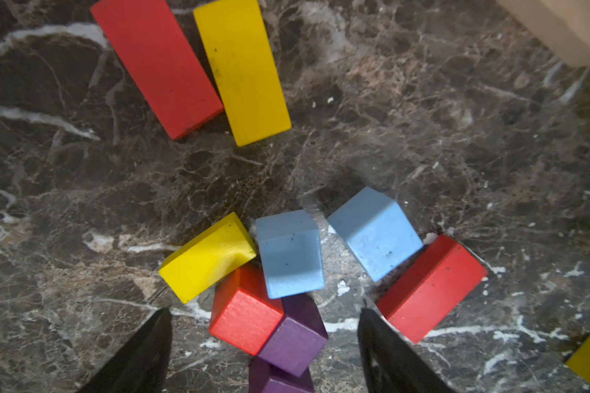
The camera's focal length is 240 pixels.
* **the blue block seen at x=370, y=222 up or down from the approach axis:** up
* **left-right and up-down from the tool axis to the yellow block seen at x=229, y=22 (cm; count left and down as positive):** 1.5, -10.1
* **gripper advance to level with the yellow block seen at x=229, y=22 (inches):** 2.5
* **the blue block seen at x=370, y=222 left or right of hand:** right
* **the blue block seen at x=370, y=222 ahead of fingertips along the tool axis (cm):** 3.3
